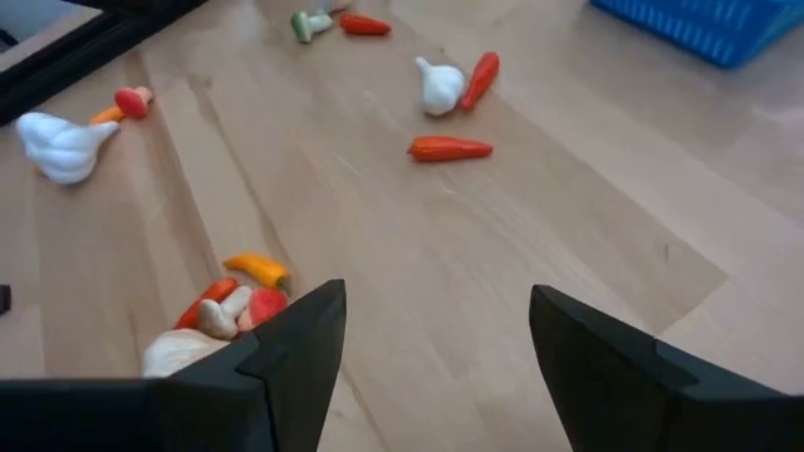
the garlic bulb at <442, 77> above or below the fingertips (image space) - above
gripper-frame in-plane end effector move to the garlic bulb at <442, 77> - 1.7 cm right, 5.4 cm up
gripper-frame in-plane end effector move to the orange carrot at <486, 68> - 5.1 cm right, 6.0 cm up
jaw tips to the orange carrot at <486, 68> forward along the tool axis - 22.5 cm
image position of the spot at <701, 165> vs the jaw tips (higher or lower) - higher
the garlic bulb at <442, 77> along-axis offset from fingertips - 20.6 cm
